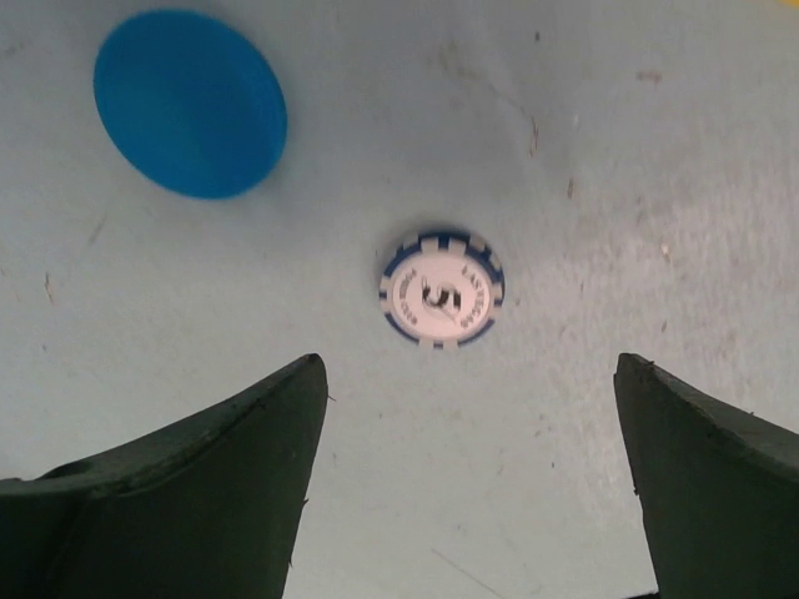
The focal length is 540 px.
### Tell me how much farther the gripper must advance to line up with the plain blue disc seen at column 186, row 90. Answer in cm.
5.5 cm

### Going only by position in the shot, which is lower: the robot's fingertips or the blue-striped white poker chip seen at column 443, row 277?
the robot's fingertips

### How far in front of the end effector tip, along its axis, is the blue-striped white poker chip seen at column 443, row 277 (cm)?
3.5 cm

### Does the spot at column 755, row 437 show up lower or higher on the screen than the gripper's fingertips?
lower

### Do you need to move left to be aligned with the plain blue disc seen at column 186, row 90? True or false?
true

